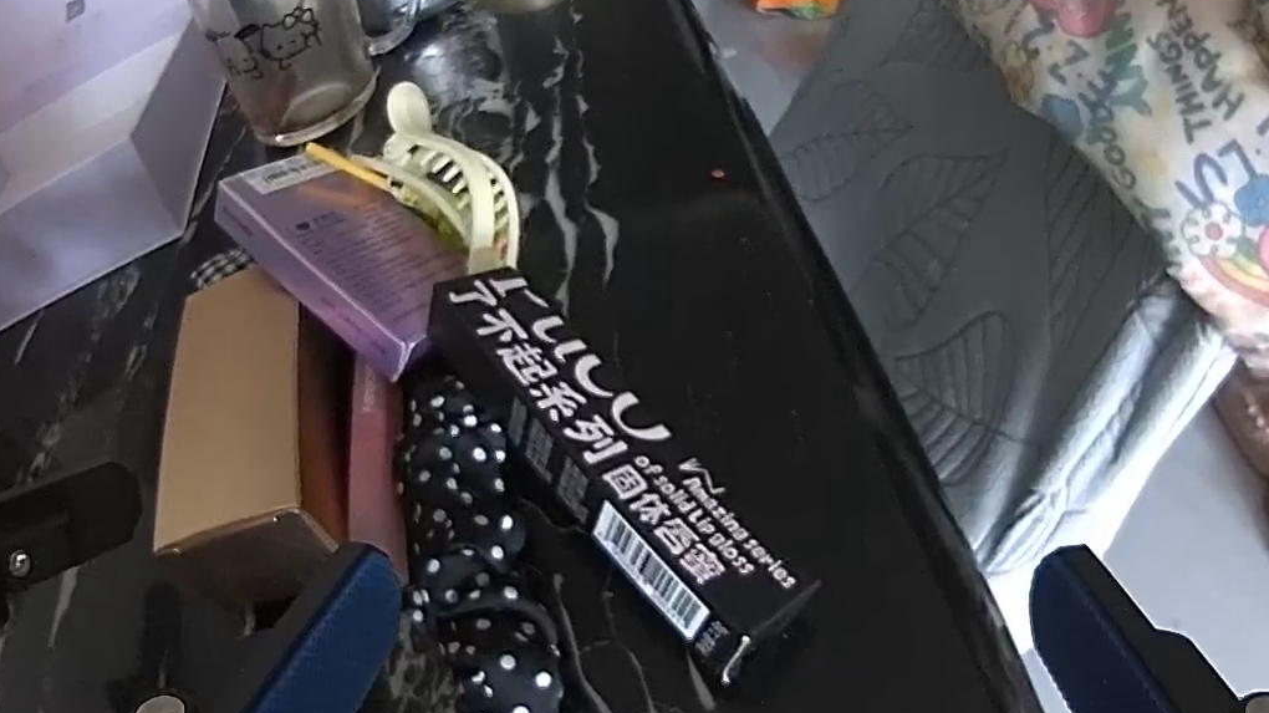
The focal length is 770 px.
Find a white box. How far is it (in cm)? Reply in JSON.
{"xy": [71, 178], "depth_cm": 25.2}
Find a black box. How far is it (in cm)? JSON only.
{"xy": [652, 504], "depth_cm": 15.5}
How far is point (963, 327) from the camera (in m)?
0.381
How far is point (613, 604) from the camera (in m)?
0.172
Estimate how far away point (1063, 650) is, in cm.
9.4
